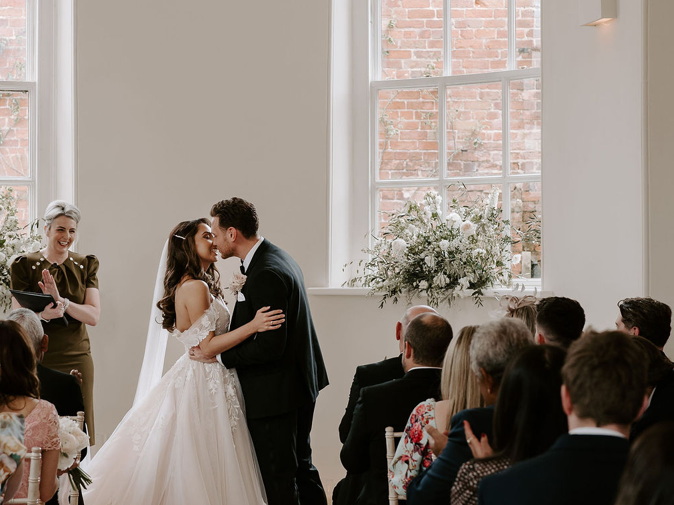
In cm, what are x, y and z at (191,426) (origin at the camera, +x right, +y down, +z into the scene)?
(-64, 77, 512)

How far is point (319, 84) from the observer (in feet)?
25.7

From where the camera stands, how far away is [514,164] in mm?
7884

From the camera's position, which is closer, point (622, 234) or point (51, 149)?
point (622, 234)

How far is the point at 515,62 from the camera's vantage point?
791 cm

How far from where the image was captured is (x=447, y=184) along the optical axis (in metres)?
8.03

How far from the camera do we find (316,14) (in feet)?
25.7

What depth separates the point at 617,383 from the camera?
252 centimetres

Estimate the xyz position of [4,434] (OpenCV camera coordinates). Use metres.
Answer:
(-0.98, 0.54, 3.40)

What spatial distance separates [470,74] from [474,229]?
3.84 ft

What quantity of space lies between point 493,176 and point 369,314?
1241 mm

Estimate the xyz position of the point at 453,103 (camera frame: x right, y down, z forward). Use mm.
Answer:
(793, -1021, 8058)

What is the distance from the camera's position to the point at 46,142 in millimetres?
7941

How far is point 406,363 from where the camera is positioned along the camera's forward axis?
4.21 m

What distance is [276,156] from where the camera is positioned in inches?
308

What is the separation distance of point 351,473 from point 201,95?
3962mm

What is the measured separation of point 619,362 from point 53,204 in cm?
443

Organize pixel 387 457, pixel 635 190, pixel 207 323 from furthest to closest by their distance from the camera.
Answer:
pixel 635 190 > pixel 207 323 > pixel 387 457

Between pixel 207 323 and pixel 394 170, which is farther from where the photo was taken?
pixel 394 170

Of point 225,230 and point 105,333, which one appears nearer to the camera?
point 225,230

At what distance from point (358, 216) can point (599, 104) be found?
203cm

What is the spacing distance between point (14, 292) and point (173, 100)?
2.04 meters

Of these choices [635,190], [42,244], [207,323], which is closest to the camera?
[207,323]
